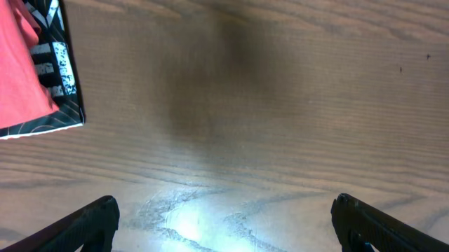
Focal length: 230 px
In this wrist-cam shot, is the cloth near (27, 103) on the left or the right side of the fingers?
A. right B. left
B. left
how far is the cloth near (27, 103) off the gripper line vertically in the hand cam
up by 0.6 cm
Determine if the end effector, advanced 5.7 cm along its pointing direction, would still be short of the cloth near (27, 103).
A. No B. Yes
B. Yes
